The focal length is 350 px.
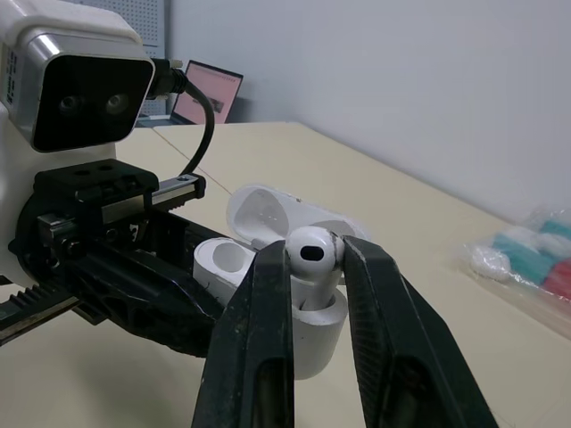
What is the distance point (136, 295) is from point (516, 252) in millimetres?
531

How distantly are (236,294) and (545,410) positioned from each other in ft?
1.119

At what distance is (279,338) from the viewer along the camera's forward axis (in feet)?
0.199

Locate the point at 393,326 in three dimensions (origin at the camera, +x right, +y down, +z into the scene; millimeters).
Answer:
(19, 20, 63)

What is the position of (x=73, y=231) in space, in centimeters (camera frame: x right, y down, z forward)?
(-7.2, 0.5, 11.7)

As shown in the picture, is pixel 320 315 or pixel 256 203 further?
pixel 256 203

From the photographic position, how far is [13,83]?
106 millimetres

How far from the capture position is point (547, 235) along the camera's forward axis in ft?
1.734

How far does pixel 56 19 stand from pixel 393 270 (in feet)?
0.382

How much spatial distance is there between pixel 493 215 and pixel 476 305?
0.322 m

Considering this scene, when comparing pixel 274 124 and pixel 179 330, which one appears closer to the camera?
pixel 179 330

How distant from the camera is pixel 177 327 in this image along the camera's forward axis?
99mm

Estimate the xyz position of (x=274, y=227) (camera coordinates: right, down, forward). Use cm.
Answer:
(-0.6, 0.5, 15.4)

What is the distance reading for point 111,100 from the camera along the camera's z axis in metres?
0.124

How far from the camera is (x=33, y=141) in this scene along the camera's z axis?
0.367ft

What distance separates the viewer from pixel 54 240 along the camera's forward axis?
11.2cm

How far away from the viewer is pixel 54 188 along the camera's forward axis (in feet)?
0.400

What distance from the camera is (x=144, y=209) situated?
0.469 ft

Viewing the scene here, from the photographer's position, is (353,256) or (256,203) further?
(256,203)

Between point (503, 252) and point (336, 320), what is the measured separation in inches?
18.90

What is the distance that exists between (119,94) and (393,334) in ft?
0.395

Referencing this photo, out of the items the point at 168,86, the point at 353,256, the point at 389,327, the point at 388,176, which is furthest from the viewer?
the point at 388,176

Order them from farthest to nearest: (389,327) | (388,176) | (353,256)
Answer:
(388,176) → (353,256) → (389,327)
